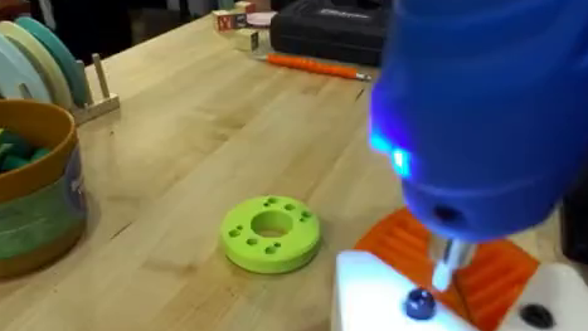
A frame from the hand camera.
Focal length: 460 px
> Quick one: depth of the spot at pixel 22,218, in cm? Reply in plain English.
Judging by eye, the spot at pixel 22,218 is 34.6 cm from the camera.
> Quick one: depth of the spot at pixel 253,9, in cm? Reply in plain English.
Judging by eye, the spot at pixel 253,9 is 100.6 cm from the camera.
> Quick one: depth of the spot at pixel 93,218, in cm? Reply in plain English.
Judging by eye, the spot at pixel 93,218 is 43.8 cm from the camera.
> Quick one: depth of the spot at pixel 33,56, in cm? Reply in plain English.
Judging by eye, the spot at pixel 33,56 is 52.7 cm from the camera.
> Quick one: depth of the spot at pixel 266,242, in cm? Reply in plain English.
Judging by eye, the spot at pixel 266,242 is 38.6 cm from the camera.
> Quick one: depth of the spot at pixel 34,259, in cm? Reply in plain English.
Judging by eye, the spot at pixel 34,259 is 37.2 cm from the camera.
> Depth of the spot at pixel 160,220 from the viewer, in cm? Reply in plain English.
The spot at pixel 160,220 appears at a camera distance of 43.8 cm.
